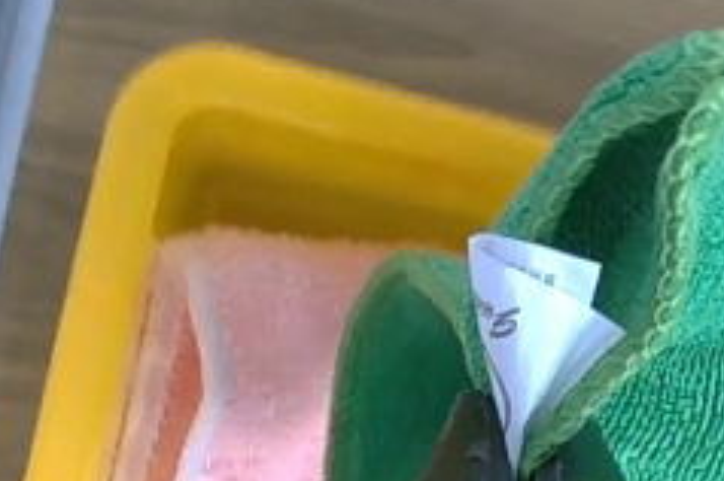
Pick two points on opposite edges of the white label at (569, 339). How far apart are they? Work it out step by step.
True size ≈ 1.4 cm
Endpoints: (483, 357), (618, 330)
Apparent size = √((618 − 483)² + (357 − 330)²) = 138 px
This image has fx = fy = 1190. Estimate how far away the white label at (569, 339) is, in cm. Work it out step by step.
Depth = focal length × true size / apparent size = 1190 × 1.4 / 138 = 12.1 cm
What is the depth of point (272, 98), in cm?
22.4
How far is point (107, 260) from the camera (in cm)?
21.6
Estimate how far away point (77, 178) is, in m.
0.27
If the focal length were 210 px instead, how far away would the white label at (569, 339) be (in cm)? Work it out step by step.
Depth = focal length × true size / apparent size = 210 × 1.4 / 138 = 2.1 cm
